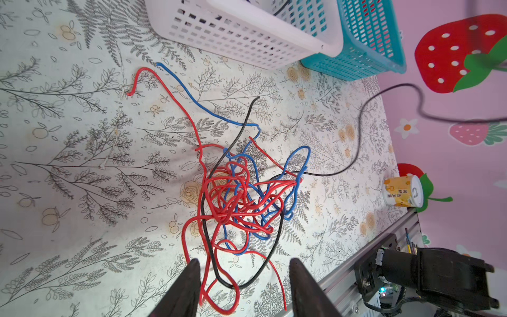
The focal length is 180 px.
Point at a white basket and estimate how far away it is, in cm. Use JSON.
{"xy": [235, 29], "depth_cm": 18.7}
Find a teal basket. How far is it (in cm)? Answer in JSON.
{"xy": [372, 54], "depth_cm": 29.6}
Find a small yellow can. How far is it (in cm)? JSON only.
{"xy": [402, 189], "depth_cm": 43.7}
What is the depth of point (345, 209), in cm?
37.3
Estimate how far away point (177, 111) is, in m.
0.216
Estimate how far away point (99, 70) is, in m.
0.180
